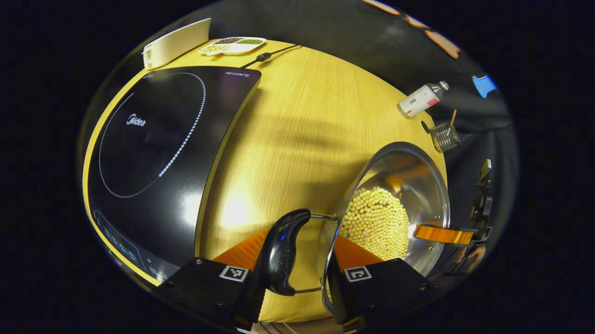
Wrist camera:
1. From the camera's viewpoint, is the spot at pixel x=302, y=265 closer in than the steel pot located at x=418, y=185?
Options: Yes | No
Yes
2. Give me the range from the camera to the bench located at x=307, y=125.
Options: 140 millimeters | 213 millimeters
213 millimeters
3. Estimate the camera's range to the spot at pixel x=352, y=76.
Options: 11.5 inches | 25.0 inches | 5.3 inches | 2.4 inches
11.5 inches
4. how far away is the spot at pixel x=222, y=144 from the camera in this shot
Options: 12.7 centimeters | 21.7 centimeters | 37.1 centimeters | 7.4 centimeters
12.7 centimeters
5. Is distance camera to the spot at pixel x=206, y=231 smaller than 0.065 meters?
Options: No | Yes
No
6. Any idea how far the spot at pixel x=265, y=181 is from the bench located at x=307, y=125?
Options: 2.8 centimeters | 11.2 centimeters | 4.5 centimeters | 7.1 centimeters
11.2 centimeters
